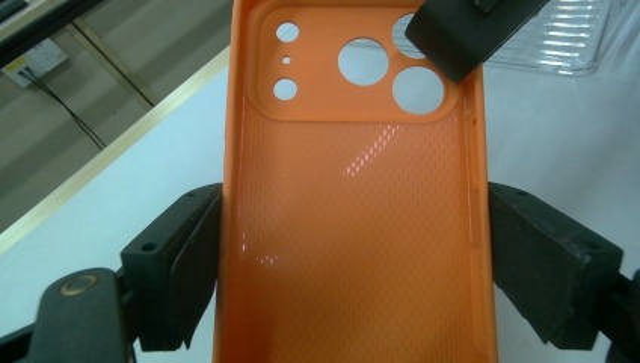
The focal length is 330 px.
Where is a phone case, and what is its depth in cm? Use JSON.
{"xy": [356, 283], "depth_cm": 8.9}
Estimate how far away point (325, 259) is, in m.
0.090
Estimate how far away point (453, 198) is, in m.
0.091
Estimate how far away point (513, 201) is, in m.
0.079
